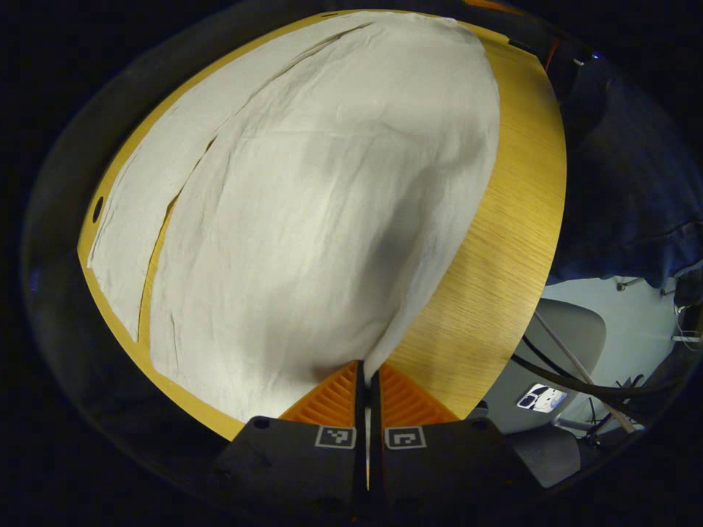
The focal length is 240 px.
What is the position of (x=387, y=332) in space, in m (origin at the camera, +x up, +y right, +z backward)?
(-0.048, 0.021, -0.137)

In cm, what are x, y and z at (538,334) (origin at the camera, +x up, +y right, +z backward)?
(-20.6, 47.1, -42.9)

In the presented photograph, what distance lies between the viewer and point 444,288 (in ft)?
0.446

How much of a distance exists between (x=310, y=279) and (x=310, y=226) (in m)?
0.039

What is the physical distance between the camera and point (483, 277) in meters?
0.132

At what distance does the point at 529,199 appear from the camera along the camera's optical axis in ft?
0.417

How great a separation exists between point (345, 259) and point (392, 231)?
0.116 feet

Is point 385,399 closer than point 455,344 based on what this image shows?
Yes

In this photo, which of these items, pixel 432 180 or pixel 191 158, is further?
pixel 191 158

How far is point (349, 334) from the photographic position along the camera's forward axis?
0.143 m

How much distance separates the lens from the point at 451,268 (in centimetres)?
13.6

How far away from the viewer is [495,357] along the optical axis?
127mm

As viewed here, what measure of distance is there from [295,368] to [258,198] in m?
0.142

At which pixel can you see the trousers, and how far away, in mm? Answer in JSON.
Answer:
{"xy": [313, 219], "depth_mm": 151}

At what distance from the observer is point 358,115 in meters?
0.155

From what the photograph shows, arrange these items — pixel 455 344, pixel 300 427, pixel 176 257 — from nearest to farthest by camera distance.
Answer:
pixel 300 427 < pixel 455 344 < pixel 176 257

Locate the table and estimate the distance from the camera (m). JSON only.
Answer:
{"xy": [510, 241], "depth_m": 0.129}

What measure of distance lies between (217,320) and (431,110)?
254 mm

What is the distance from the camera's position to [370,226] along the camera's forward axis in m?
0.145
